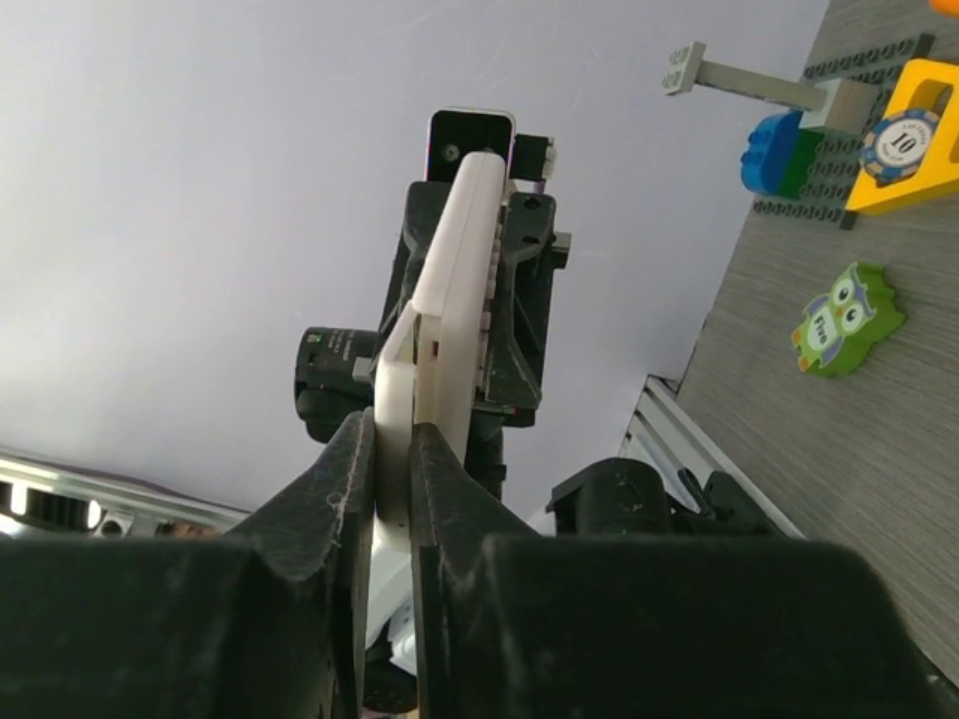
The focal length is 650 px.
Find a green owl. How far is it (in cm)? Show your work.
Pixel: (853, 318)
Edges: (800, 367), (886, 284)
Size in the image = sqrt((886 - 800)^2 + (367 - 284)^2) = 120 px
Physical size: about 7.1 cm
Depth = focal length * physical size / size in the image = 650 * 7.1 / 120 = 38.5 cm
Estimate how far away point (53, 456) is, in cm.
80.6
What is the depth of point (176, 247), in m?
0.717
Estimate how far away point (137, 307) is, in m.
0.741
